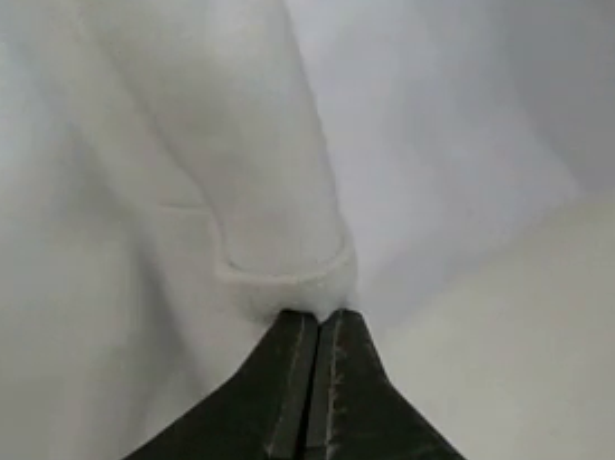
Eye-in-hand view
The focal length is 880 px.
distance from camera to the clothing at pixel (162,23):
196 millimeters
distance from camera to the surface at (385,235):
247 millimeters
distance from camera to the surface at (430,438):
89 millimeters
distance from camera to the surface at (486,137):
251 millimeters
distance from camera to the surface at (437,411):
274 millimeters
